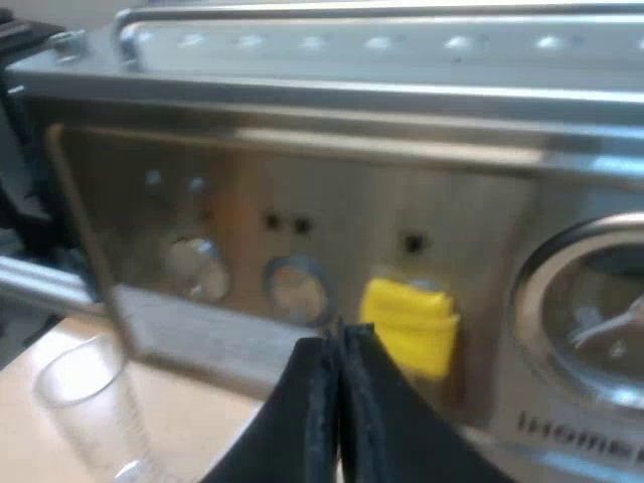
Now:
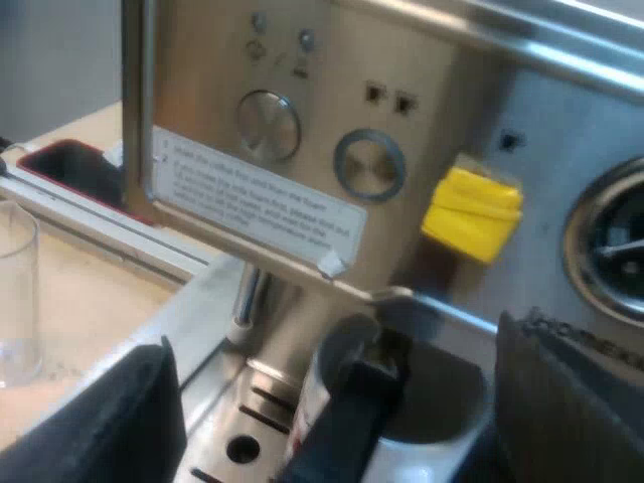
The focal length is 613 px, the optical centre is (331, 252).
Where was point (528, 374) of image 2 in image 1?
on the gripper
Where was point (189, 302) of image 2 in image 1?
hidden
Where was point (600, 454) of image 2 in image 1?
on the gripper
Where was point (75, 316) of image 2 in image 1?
[188, 423]
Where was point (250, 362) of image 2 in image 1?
hidden
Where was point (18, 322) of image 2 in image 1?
[128, 447]
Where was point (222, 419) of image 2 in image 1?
out of view
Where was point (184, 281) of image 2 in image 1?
hidden
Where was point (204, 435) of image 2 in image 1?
out of view
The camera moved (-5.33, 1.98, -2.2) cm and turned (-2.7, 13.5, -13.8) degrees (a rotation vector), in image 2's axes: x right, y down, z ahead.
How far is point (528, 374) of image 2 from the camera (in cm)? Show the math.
In image 1: it moves with the camera, so can't triangulate
Depth: about 10.1 cm
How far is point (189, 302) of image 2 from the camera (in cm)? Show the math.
In image 1: hidden, so can't triangulate
Depth: about 43.0 cm
